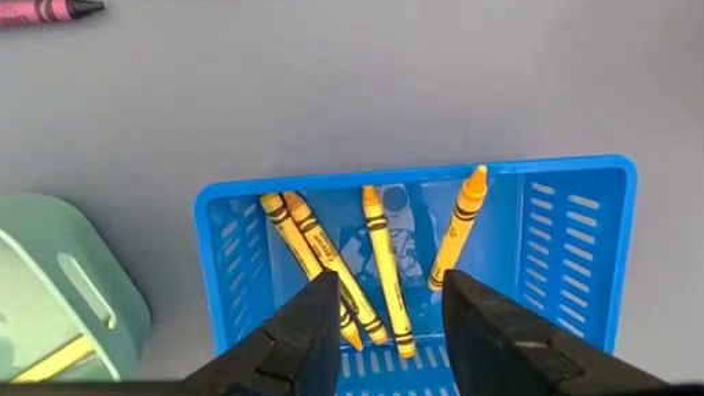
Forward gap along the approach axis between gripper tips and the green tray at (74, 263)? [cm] 5.4 cm
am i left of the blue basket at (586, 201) yes
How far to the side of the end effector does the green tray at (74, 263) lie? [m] 0.115 m left
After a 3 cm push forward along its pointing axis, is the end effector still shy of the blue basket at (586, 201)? yes
